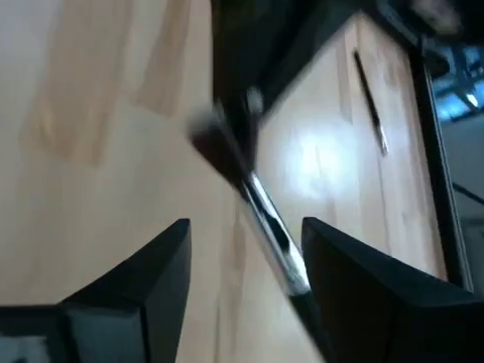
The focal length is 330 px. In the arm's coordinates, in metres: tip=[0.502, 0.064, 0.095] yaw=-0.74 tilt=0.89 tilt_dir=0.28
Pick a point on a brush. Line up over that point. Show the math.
Brush: at (222, 132)
Where the gripper would land: (253, 234)
Offset right in the picture ≈ -0.020 m
Offset up in the picture ≈ 0.028 m
Picture right, in the arm's axes = (cos(yaw), sin(yaw)) = (cos(-0.74), sin(-0.74)) = (0.738, -0.674)
Picture up, in the arm's axes = (-sin(yaw), cos(yaw)) = (0.674, 0.738)
Move = offset right × picture right + offset up × picture up = -0.020 × (0.738, -0.674) + 0.028 × (0.674, 0.738) = (0.004, 0.034) m
Target = tip + move = (0.502, 0.064) + (0.004, 0.034) = (0.506, 0.098) m
Distance to move = √(0.004² + 0.034²) = 0.034 m
Lined up to begin with (within 0.02 m)? 0.034 ≥ 0.02, so no
